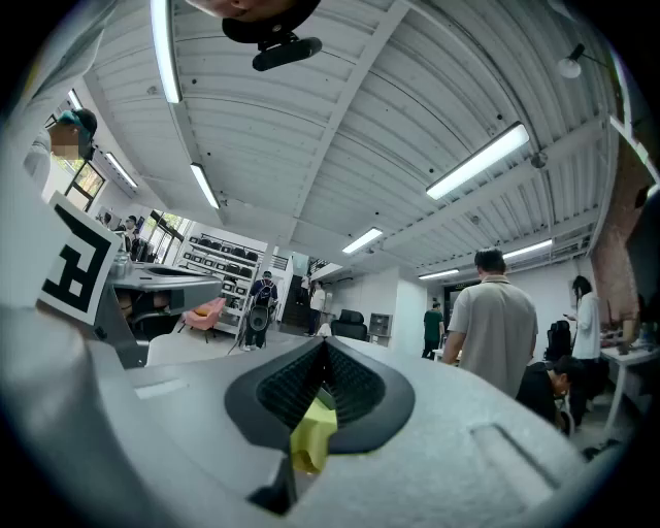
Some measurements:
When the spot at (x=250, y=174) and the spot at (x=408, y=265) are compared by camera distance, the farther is the spot at (x=408, y=265).
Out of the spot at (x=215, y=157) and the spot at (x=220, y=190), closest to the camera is the spot at (x=215, y=157).
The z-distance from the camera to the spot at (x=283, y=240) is 13.7 ft.
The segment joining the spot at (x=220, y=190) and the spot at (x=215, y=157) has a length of 2.9 ft.
